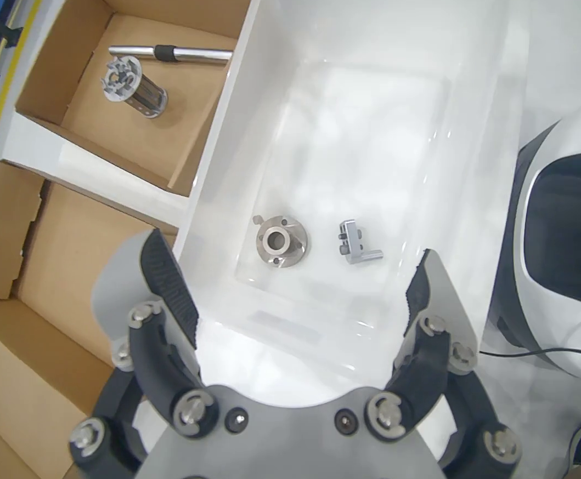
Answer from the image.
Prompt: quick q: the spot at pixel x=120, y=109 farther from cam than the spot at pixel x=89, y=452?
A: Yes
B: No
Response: A: Yes

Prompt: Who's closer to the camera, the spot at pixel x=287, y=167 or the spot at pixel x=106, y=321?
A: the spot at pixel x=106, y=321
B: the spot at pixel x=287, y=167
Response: A: the spot at pixel x=106, y=321

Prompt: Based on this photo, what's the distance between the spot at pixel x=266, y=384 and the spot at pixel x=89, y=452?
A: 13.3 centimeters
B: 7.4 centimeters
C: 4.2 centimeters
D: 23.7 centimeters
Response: D: 23.7 centimeters

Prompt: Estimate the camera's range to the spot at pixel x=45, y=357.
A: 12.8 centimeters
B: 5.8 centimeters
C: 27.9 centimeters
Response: C: 27.9 centimeters

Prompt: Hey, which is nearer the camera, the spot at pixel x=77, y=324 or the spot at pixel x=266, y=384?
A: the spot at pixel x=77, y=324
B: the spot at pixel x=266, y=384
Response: B: the spot at pixel x=266, y=384

